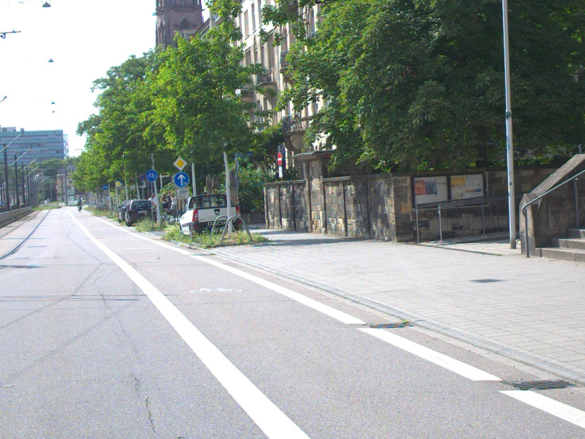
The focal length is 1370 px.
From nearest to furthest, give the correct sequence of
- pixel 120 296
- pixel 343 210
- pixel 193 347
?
pixel 193 347 < pixel 120 296 < pixel 343 210

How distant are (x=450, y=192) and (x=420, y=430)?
25409 millimetres

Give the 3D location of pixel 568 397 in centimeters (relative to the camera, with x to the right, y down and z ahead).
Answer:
(208, 133, 1036)

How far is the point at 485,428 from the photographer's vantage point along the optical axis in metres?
8.95

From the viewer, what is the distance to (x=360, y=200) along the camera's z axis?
39706mm

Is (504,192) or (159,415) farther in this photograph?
(504,192)

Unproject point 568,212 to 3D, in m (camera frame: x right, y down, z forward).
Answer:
(5.08, -0.12, 25.24)

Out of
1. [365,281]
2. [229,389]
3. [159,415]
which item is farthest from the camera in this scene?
[365,281]

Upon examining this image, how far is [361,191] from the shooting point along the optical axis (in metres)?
39.5

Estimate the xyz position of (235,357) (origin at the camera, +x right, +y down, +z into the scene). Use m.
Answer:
(-0.55, 1.30, 13.05)

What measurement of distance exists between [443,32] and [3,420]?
24.9 meters

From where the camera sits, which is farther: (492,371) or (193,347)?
(193,347)

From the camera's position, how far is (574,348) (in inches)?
505

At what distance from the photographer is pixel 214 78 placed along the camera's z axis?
131 ft

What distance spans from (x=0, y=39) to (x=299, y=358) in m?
25.1

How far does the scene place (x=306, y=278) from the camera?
23.9 meters

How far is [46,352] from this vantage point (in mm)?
13613

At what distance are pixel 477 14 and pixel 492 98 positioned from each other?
3.18 metres

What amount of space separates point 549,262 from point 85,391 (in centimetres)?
1406

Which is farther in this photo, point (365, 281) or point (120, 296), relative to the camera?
point (365, 281)

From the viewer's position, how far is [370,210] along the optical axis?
38571 millimetres

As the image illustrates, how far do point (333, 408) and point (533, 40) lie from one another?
25.1 meters

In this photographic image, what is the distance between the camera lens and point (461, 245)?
30.9 metres
